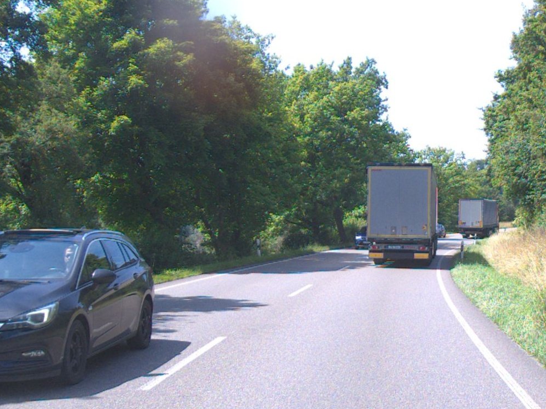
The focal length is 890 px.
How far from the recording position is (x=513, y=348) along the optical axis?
38.1 ft

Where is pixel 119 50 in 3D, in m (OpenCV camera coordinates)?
(-5.53, -5.33, 33.19)

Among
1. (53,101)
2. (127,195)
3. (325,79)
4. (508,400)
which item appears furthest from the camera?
(325,79)

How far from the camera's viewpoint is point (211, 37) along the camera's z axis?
3596 centimetres

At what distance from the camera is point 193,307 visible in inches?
690

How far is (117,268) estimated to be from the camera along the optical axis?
1065 centimetres

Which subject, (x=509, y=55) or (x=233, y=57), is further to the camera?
(x=509, y=55)

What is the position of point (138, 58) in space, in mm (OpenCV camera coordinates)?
(-5040, -5253, 34528)

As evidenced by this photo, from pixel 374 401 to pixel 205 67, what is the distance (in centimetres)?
2848

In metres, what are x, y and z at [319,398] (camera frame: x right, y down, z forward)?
(0.43, 1.71, 8.13)

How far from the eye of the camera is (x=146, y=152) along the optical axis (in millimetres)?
38498

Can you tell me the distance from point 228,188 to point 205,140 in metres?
7.03

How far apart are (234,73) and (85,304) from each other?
96.4ft

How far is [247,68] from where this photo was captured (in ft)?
125

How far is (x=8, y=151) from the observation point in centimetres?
2613

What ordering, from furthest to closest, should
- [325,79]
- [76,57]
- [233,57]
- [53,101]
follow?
[325,79] → [233,57] → [76,57] → [53,101]

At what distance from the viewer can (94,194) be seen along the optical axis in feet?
111

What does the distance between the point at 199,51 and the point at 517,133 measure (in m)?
19.6

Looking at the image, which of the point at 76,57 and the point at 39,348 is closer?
the point at 39,348

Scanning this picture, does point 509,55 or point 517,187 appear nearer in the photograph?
point 517,187

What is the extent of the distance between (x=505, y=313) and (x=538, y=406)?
7608 mm

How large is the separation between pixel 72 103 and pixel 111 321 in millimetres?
20600

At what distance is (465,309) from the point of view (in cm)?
1732
